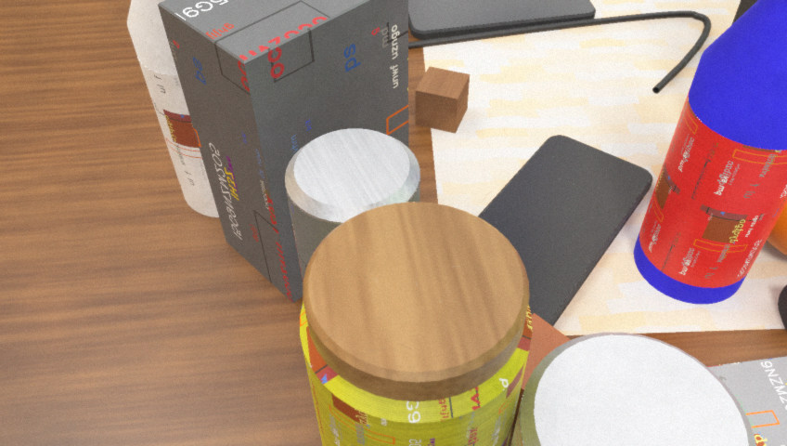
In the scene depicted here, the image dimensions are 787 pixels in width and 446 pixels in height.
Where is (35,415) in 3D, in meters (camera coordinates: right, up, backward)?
(-0.178, -0.096, -0.351)

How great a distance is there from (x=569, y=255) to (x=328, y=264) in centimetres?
21.8

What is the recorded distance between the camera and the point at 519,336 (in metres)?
0.213

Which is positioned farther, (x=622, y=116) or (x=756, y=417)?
(x=622, y=116)

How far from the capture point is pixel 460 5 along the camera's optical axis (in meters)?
0.593

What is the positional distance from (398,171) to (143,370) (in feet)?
0.624

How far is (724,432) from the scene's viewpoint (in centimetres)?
22.1

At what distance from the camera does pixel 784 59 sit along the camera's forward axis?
0.286 m

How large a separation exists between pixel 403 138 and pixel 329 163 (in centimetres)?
11.7

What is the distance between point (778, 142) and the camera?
304 millimetres

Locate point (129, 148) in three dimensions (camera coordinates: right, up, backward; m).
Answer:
(-0.183, 0.052, -0.489)

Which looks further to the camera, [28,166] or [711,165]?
[28,166]

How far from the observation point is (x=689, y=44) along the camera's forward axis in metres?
0.562

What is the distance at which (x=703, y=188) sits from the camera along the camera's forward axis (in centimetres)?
33.6

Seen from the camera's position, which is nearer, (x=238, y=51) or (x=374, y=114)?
(x=238, y=51)

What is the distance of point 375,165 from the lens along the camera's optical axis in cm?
27.3

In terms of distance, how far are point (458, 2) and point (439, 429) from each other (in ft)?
1.507

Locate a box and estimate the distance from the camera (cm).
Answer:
[282, 100], 30.5 cm
